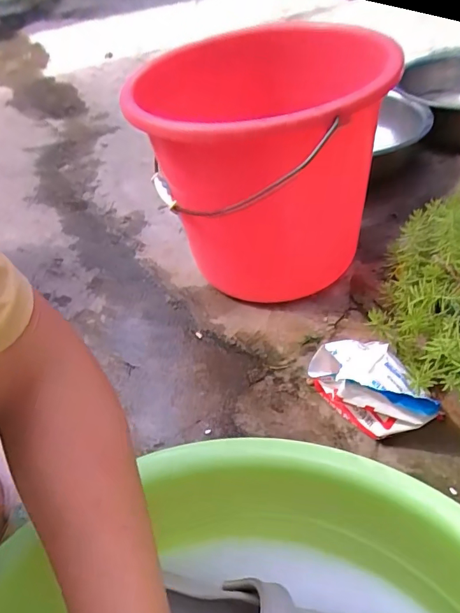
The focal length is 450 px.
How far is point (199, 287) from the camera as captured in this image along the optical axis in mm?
775

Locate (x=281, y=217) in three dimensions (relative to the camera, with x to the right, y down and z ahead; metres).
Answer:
(0.067, -0.117, 0.594)

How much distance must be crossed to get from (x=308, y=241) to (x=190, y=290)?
0.223 metres

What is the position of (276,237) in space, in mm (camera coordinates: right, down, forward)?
(66, -98, 648)

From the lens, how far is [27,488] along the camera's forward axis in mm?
249

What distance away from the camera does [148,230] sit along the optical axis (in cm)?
93.5

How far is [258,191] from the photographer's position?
0.537 m

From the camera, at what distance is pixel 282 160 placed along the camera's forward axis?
48.6cm

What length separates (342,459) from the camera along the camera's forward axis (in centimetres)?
35.5

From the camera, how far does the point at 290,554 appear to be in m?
0.383

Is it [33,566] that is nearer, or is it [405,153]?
[33,566]

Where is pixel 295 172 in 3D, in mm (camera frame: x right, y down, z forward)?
(71, -146, 492)

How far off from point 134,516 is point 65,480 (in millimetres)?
41

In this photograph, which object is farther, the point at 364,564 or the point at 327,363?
the point at 327,363

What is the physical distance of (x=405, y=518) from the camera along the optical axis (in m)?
0.331

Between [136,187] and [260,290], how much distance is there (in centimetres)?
41.4

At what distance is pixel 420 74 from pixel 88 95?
1.129 m

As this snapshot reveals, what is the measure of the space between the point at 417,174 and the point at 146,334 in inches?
24.79

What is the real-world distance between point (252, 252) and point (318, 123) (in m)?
0.260

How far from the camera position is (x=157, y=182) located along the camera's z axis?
65.0 centimetres

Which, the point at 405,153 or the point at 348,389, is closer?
the point at 348,389

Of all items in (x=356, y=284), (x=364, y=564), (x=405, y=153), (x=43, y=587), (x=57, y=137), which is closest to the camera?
(x=43, y=587)

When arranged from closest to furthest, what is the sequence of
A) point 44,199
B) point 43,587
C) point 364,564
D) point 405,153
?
point 43,587 → point 364,564 → point 405,153 → point 44,199
